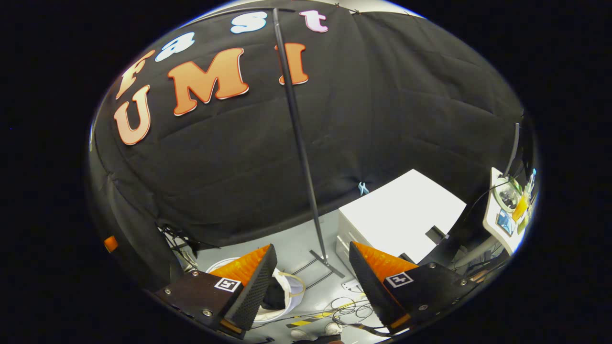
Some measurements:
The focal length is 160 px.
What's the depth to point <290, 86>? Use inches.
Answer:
10.5 in
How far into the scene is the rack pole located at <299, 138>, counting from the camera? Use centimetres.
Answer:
34.0 cm
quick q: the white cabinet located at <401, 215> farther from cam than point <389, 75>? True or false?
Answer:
false
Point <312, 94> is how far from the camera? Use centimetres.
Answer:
73.3 cm
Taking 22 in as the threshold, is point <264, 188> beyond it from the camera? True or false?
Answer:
true
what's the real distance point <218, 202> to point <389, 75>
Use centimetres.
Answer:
149.2 cm
